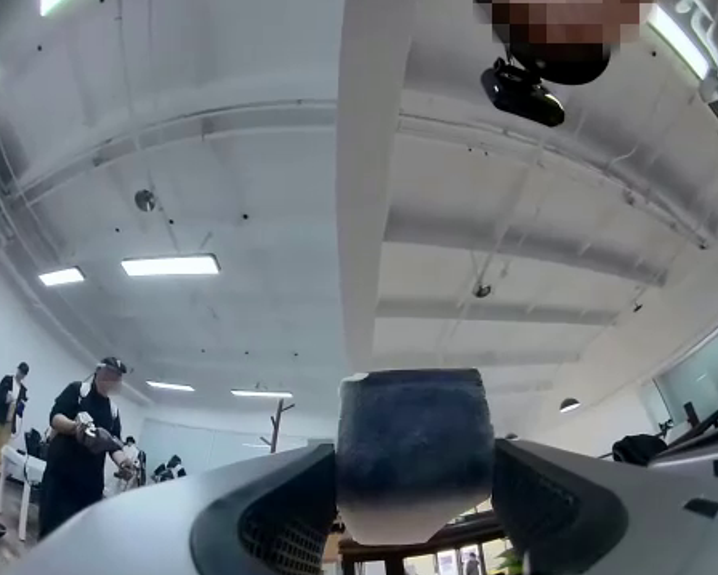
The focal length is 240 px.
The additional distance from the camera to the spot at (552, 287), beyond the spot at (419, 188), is 0.82 m.
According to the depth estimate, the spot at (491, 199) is 2.46 m from the camera.
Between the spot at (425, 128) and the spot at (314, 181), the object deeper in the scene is the spot at (314, 181).
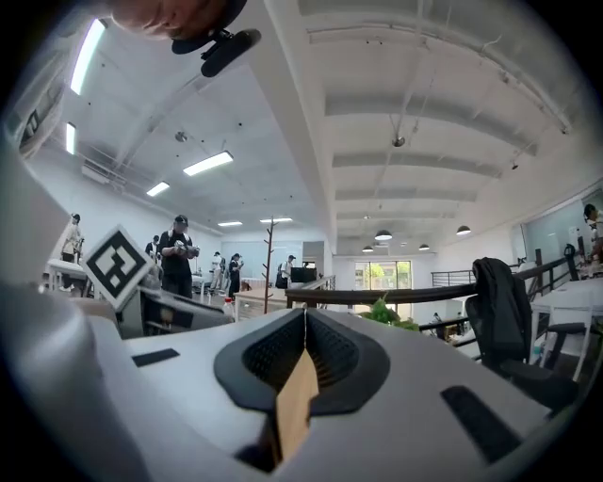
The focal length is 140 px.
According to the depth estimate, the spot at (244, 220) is 7.00 m from the camera.
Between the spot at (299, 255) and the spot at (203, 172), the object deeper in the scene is the spot at (299, 255).
